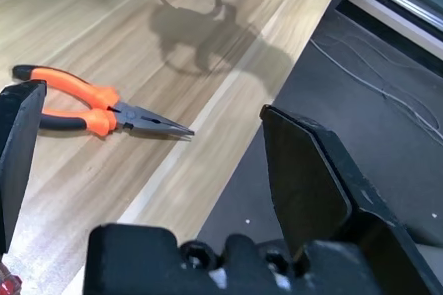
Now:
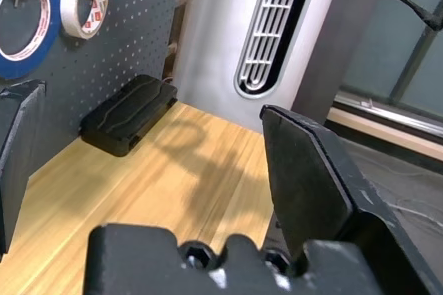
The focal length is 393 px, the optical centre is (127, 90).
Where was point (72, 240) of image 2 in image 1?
[97, 28]
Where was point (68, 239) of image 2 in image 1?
[93, 26]
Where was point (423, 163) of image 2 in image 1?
[420, 59]
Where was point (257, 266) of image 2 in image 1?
on the gripper
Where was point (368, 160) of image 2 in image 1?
[369, 46]
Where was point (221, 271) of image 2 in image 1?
on the gripper
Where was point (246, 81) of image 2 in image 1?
out of view
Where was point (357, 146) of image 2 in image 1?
[363, 31]
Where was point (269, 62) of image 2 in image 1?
out of view
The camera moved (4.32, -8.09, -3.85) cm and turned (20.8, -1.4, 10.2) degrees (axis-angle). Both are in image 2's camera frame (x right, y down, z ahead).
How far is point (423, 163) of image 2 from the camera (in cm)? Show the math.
In image 1: (420, 59)
Lens distortion: too large to triangulate
Depth ~ 165.0 cm
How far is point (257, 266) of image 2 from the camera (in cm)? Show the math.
In image 1: it moves with the camera, so can't triangulate
Depth ~ 6.1 cm
